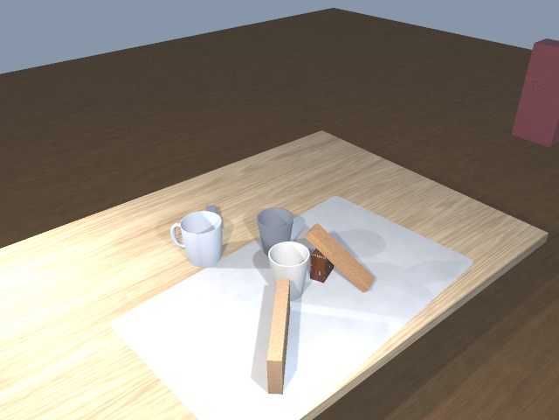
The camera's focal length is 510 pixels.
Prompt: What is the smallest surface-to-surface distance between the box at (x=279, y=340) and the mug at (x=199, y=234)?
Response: 20 centimetres.

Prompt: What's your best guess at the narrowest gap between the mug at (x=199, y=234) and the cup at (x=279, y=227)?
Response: 8 centimetres.

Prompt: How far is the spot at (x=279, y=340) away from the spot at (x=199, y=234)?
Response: 34 centimetres.

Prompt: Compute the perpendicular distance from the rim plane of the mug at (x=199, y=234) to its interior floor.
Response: 9 centimetres.

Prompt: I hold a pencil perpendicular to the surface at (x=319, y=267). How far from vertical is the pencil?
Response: 90°.

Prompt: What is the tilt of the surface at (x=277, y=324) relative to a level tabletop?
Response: 0°.

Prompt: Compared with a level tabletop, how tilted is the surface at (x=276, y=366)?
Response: 90°.

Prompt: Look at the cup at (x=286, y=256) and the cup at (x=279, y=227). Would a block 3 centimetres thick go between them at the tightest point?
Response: Yes.

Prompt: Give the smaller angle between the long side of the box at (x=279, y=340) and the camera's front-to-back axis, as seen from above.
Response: 5°.

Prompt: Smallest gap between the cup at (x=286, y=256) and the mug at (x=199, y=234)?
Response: 14 centimetres.

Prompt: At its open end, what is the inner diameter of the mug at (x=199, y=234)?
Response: 9 centimetres.

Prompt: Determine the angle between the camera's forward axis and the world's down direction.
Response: 57°.

